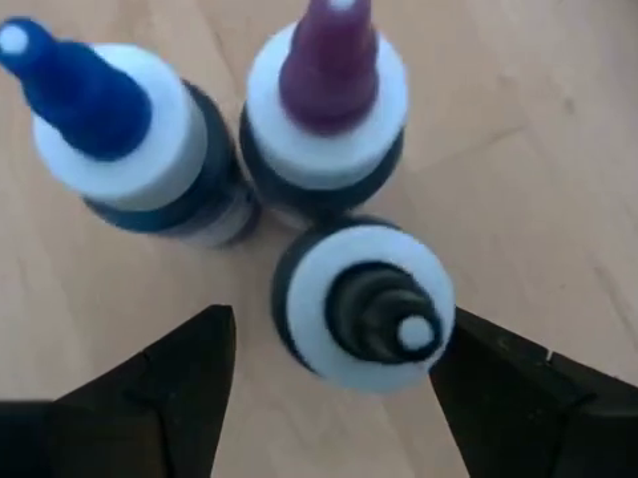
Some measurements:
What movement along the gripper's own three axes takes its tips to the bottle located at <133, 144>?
36 mm to the left; 46 mm up; 25 mm back

